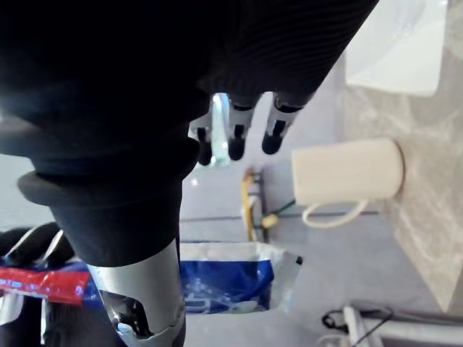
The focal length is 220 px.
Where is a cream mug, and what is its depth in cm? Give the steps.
Location: (346, 171)
Edges: (344, 142), (355, 217)
Span in the image = sqrt((355 - 344)^2 + (217 - 142)^2) = 76 px
Physical span ≈ 10.7 cm
Depth = focal length * physical span / span in the image = 220 * 10.7 / 76 = 31.0 cm
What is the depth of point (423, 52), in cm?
17.2
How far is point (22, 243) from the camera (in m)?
0.169
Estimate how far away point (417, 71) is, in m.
0.182
